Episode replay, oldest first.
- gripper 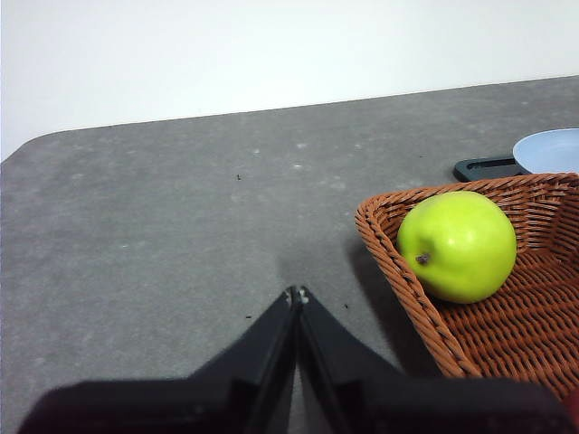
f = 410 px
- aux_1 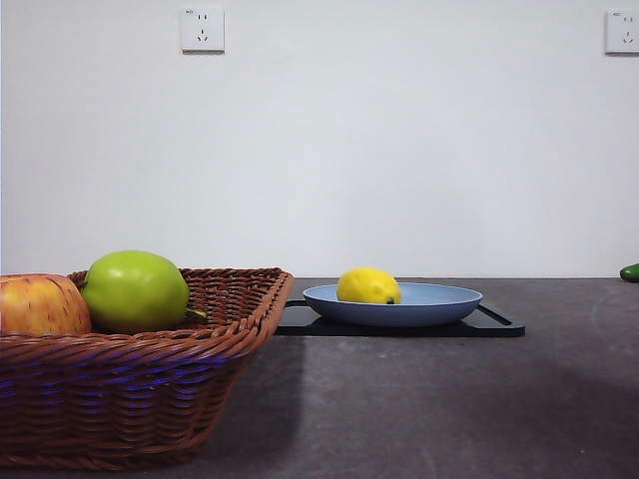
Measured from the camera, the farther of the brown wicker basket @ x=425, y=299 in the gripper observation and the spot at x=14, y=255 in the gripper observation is the spot at x=14, y=255 in the gripper observation.
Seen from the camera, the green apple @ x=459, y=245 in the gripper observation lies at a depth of 0.25m.
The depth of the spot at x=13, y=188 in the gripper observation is 0.53m.
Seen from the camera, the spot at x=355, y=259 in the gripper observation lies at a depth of 0.36m.
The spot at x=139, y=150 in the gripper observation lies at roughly 0.62m from the camera.
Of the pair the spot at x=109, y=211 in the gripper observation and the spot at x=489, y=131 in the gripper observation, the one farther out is the spot at x=489, y=131 in the gripper observation.
